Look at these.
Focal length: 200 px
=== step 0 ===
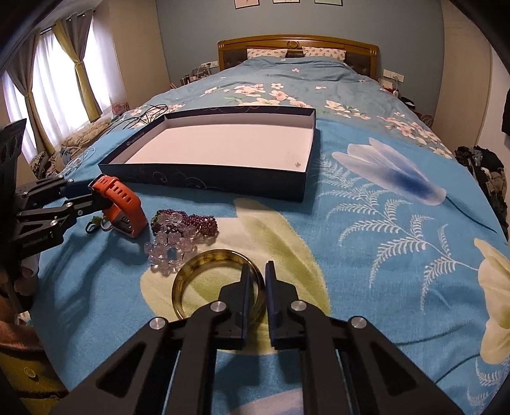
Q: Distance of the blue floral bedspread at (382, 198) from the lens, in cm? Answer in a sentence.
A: The range from the camera to the blue floral bedspread at (382, 198) is 16.7 cm.
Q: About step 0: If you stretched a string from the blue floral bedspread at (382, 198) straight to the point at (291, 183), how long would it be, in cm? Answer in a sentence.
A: The vector from the blue floral bedspread at (382, 198) to the point at (291, 183) has a length of 9.8 cm.
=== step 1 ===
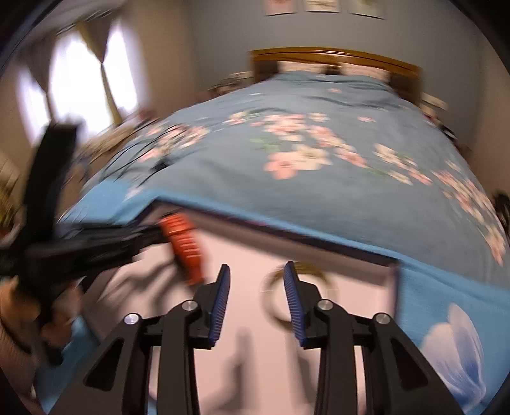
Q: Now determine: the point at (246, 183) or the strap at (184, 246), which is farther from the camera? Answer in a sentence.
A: In this photo, of the point at (246, 183) and the strap at (184, 246), the more distant one is the point at (246, 183).
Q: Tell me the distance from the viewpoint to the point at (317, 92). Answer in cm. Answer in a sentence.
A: From the lens, the point at (317, 92) is about 97.9 cm away.
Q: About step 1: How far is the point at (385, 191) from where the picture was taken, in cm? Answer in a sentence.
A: The distance from the camera to the point at (385, 191) is 35.0 cm.
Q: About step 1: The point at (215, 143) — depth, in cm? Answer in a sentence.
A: The camera is separated from the point at (215, 143) by 51.1 cm.
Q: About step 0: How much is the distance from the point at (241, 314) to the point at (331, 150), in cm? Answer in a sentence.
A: A straight line from the point at (241, 314) to the point at (331, 150) would be 22.4 cm long.
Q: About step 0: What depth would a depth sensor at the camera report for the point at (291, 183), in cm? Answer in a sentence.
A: The estimated depth of the point at (291, 183) from the camera is 16.0 cm.
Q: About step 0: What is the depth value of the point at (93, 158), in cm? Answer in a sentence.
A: The z-distance from the camera to the point at (93, 158) is 31.9 cm.
